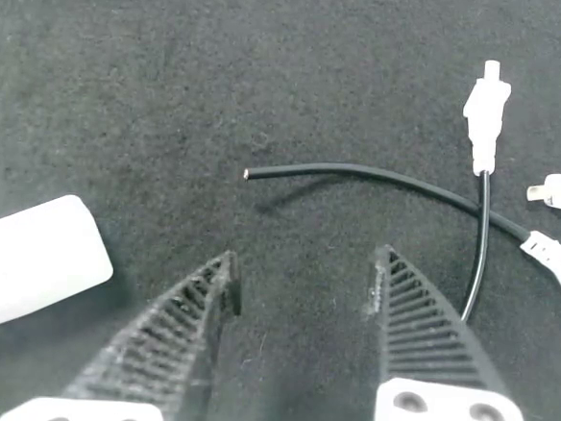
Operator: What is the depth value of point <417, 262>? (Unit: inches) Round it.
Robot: 7 inches.
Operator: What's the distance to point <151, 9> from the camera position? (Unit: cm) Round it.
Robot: 21 centimetres.
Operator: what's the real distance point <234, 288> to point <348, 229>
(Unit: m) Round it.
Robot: 0.08 metres.
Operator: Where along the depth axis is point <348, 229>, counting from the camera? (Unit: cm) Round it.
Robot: 18 centimetres.
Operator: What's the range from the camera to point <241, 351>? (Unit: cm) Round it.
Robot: 16 centimetres.
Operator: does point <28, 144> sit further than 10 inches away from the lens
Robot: Nope.
